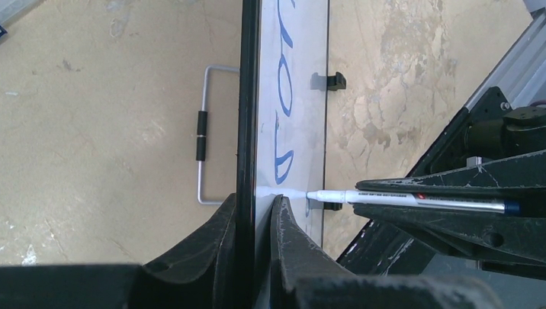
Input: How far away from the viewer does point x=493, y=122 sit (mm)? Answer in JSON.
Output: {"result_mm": 456}
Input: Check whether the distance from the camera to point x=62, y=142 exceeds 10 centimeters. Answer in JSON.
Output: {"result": true}
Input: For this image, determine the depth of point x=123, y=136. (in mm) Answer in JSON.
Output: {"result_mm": 330}
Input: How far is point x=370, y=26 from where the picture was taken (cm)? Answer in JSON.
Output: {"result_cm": 44.2}
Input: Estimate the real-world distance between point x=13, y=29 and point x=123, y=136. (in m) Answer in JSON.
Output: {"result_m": 0.136}
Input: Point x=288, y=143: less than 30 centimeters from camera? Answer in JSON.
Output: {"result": true}
